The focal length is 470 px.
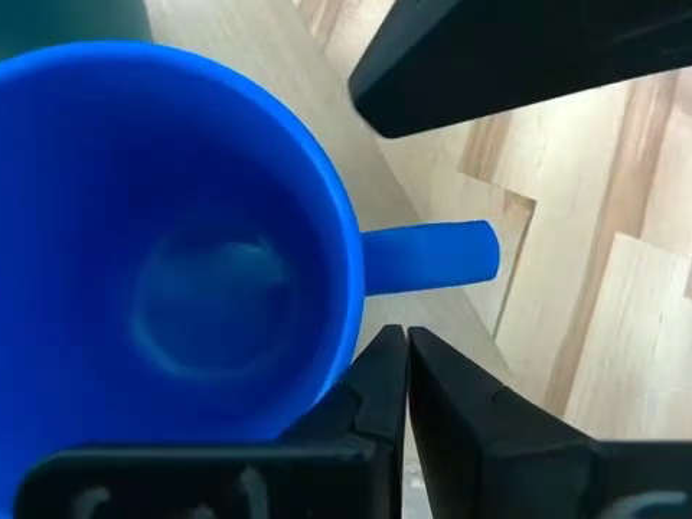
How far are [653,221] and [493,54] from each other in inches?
8.32

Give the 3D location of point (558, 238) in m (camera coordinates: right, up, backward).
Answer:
(0.106, 0.010, -0.229)

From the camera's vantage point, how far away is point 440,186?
0.228m

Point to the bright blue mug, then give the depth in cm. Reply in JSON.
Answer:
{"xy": [144, 260], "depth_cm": 16.1}

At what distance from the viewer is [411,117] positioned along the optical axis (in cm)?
8.2

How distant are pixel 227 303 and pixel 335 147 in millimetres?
73

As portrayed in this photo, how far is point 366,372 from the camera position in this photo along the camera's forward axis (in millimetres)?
78

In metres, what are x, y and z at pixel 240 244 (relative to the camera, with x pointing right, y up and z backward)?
(-0.038, 0.005, -0.169)

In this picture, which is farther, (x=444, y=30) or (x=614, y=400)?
(x=614, y=400)

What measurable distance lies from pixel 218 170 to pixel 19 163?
4.7cm

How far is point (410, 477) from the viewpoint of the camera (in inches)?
6.82

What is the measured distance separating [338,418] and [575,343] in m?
0.199

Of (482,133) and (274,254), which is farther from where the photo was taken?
(482,133)

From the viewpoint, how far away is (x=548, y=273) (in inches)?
8.95

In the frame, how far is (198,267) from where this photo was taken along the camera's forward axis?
6.59 inches

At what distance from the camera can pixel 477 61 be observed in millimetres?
73

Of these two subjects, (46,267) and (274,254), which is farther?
(274,254)

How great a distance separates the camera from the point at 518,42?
7.1 cm
